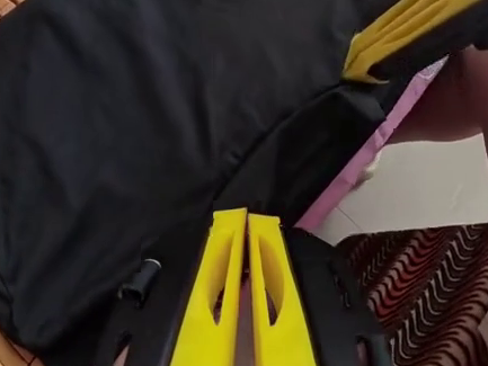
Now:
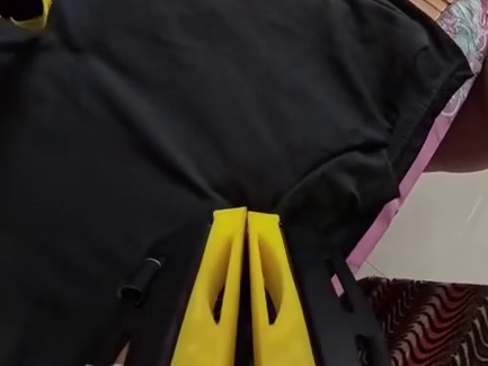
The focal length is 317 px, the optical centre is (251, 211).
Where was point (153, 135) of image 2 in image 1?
[196, 72]
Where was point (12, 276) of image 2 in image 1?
[70, 177]
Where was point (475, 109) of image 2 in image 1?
[454, 86]
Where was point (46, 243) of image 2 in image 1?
[104, 150]
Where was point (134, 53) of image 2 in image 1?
[179, 10]
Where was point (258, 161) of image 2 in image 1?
[276, 95]
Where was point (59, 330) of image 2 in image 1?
[110, 219]
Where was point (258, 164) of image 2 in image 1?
[276, 97]
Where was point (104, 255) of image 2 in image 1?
[154, 157]
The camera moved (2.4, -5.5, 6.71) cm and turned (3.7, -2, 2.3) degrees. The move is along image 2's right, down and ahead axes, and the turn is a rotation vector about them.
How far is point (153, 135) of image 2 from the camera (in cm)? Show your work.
In image 1: (196, 72)
Lens distortion: too large to triangulate
Depth by eye ≈ 21.7 cm
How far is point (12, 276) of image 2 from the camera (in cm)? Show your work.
In image 1: (70, 177)
Lens distortion: too large to triangulate
Depth by eye ≈ 19.2 cm
